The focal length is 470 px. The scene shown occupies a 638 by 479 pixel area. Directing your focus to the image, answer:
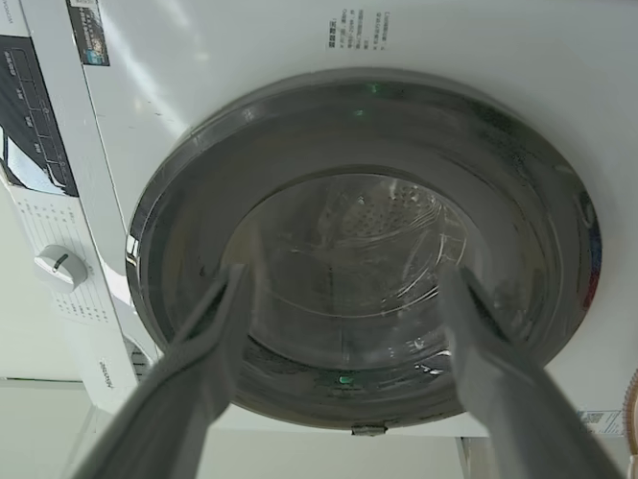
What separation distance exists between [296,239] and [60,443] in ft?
4.55

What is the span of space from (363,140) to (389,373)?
1.151 feet

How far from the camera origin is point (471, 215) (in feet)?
1.54

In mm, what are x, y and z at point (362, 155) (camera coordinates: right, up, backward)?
(37, 74, -417)

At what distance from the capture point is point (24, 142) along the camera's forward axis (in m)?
0.46

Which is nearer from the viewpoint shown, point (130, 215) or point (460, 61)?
point (460, 61)

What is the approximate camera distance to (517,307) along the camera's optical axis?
504 mm

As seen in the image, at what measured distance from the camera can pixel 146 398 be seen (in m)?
0.08

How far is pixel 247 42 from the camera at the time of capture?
38.8 cm

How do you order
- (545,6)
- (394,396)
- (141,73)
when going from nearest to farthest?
1. (545,6)
2. (141,73)
3. (394,396)

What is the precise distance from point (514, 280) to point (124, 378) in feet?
1.74

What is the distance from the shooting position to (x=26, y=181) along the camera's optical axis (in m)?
0.49

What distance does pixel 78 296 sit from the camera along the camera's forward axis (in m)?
0.58

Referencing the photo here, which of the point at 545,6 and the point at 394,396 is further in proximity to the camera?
the point at 394,396

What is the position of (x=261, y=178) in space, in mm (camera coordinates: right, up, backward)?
(-53, 56, -434)

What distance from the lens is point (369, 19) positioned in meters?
0.37

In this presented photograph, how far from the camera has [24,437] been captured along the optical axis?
1.51m

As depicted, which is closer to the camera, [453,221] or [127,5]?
[127,5]

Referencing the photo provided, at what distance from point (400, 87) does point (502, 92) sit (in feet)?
0.34

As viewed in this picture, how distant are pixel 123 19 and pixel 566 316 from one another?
508 millimetres

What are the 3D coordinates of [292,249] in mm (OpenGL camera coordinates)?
(-31, -11, -542)

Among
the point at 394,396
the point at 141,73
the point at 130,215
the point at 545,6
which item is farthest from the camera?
the point at 394,396

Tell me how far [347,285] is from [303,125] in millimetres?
255
